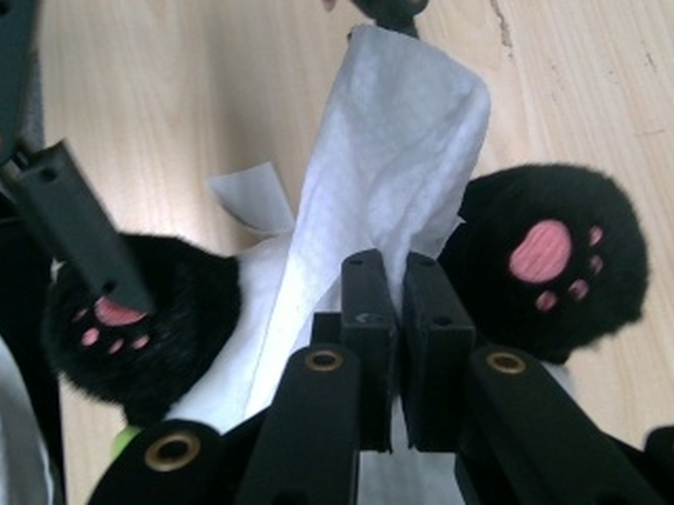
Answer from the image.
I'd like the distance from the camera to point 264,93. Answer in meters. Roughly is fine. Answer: Approximately 0.25 m
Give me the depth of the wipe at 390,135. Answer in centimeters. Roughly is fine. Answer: Approximately 10 cm
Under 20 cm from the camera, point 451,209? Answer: Yes
